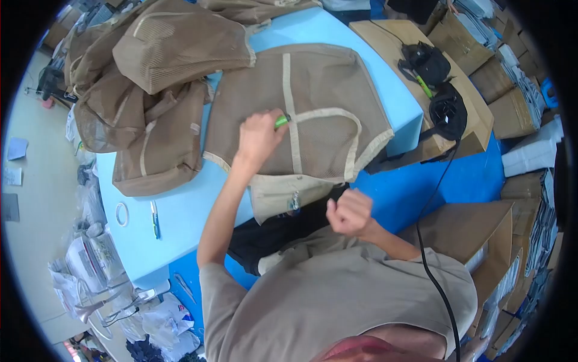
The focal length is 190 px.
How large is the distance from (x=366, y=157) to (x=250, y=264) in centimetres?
49.9

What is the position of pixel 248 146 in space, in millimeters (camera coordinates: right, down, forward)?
(-75, -76, 361)

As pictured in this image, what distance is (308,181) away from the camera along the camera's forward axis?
1.414 feet

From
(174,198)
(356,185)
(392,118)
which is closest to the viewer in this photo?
(392,118)

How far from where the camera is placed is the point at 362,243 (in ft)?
1.74

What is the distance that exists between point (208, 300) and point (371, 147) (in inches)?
19.43

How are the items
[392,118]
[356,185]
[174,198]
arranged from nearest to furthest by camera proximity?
[392,118], [174,198], [356,185]

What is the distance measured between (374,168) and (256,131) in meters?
0.84

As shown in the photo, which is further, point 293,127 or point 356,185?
point 356,185

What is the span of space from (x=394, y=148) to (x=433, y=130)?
0.728ft

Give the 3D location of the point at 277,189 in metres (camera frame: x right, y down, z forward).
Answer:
(-0.021, 0.013, 0.427)

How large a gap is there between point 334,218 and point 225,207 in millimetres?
218

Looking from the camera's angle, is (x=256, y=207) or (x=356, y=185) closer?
(x=256, y=207)

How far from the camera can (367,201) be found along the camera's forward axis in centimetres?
34.5

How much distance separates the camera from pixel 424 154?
52.6 centimetres

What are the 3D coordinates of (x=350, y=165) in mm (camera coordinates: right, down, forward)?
(140, -41, 384)

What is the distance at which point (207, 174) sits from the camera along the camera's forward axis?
1.545 feet

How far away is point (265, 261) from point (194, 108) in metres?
0.51

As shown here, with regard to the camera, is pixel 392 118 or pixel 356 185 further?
pixel 356 185

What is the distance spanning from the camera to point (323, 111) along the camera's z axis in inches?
16.35

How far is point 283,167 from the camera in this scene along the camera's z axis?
1.448ft

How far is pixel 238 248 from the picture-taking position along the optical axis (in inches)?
23.82

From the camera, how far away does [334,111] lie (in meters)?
0.42
